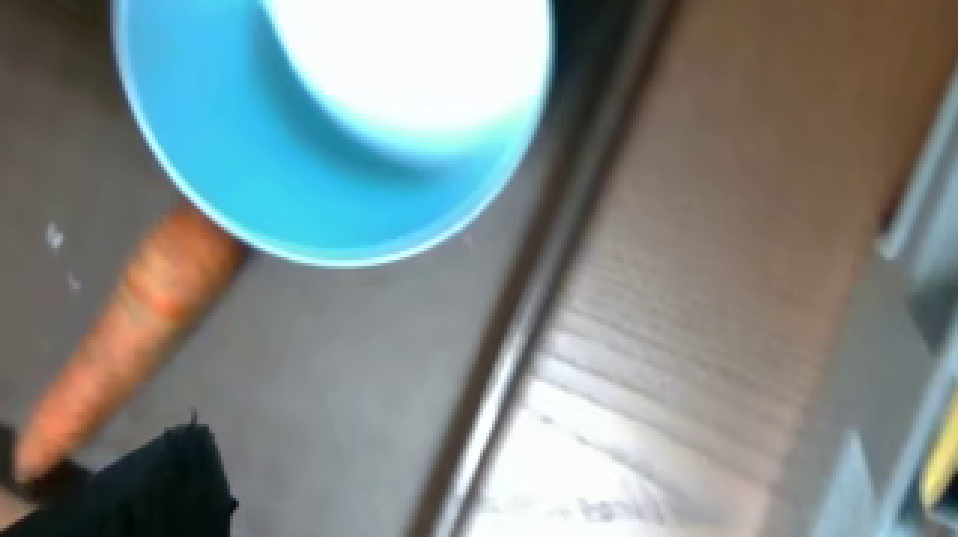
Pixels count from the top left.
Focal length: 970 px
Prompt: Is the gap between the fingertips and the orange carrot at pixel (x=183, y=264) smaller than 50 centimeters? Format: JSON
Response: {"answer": true}

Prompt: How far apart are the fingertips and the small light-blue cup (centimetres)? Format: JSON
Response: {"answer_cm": 20}

